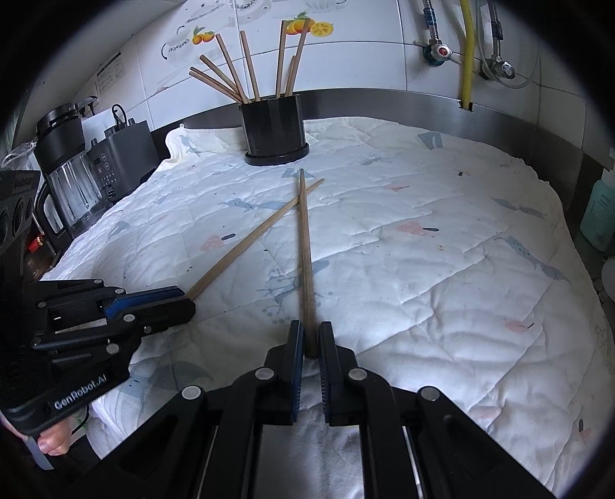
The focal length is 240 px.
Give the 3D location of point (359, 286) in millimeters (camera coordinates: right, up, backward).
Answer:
(32, -13, -146)

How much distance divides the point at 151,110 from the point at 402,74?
2.105 ft

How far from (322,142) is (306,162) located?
0.108 meters

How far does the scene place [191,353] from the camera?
0.398 feet

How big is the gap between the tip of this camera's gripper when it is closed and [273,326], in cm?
2.1

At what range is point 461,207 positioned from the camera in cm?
20.7

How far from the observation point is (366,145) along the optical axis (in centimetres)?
37.5

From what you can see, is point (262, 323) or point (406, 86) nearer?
point (262, 323)

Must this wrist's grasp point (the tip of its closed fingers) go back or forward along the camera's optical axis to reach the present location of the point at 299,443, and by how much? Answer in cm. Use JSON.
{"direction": "back", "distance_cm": 4.7}

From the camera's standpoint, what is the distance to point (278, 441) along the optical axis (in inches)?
3.30

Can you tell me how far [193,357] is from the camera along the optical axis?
0.119 meters

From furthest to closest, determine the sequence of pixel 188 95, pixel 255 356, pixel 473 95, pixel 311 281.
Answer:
pixel 188 95 → pixel 473 95 → pixel 311 281 → pixel 255 356

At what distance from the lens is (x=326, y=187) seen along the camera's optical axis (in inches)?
10.31

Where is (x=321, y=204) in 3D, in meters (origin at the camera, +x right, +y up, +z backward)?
(0.013, 0.062, -0.233)

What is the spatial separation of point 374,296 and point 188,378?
119 mm

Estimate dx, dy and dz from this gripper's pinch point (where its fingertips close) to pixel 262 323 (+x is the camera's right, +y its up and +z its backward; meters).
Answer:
(-0.028, 0.002, -0.004)

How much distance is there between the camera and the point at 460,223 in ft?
0.607

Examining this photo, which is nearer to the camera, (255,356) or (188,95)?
(255,356)

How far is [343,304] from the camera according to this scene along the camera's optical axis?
0.137m

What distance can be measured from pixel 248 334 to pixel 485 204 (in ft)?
0.898

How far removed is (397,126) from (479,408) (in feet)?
1.415

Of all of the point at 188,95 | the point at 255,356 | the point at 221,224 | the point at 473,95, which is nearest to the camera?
the point at 255,356

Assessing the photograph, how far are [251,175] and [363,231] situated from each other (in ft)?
0.703

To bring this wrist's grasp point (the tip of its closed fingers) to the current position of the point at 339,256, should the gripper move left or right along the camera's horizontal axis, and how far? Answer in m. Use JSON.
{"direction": "right", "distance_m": 0.022}

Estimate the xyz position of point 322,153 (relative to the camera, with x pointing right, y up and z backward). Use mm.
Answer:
(24, 190, -368)

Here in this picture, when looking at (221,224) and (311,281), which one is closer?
(311,281)

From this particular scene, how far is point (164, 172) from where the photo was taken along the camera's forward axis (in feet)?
1.478
